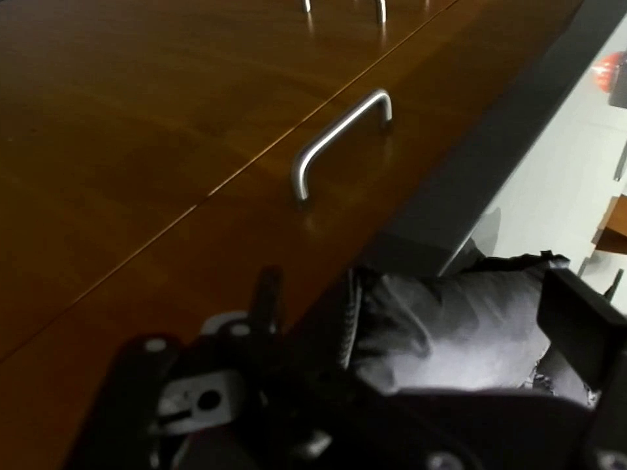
<question>Can you measure the drawer handle near (x=336, y=130) to the point at (x=48, y=302)?
(A) 0.184 meters (B) 0.086 meters (C) 0.393 meters (D) 0.841 meters</question>
<answer>(A)</answer>
<question>What is the distance between the camera and the point at (x=416, y=226)?
(A) 0.604 meters (B) 0.145 meters (C) 0.376 meters (D) 0.234 meters</question>
<answer>(D)</answer>
<question>Find the depth of the point at (x=158, y=358).
(A) 0.104 meters (B) 0.218 meters (C) 0.457 meters (D) 0.049 meters</question>
<answer>(A)</answer>
<question>Which is closer: the point at (x=254, y=221), the point at (x=226, y=31)?
(A) the point at (x=226, y=31) (B) the point at (x=254, y=221)</question>
<answer>(B)</answer>
<question>Estimate the camera's range to the drawer handle near (x=336, y=130).
(A) 0.126 meters (B) 0.277 meters</question>
<answer>(B)</answer>
<question>From the camera's point of view, which is nearer: the point at (x=49, y=250) or the point at (x=292, y=17)?
(A) the point at (x=292, y=17) (B) the point at (x=49, y=250)</question>
<answer>(B)</answer>
<question>How far does the camera sit from the point at (x=48, y=302)?
(A) 0.540 meters (B) 0.262 meters (C) 1.112 meters</question>
<answer>(B)</answer>
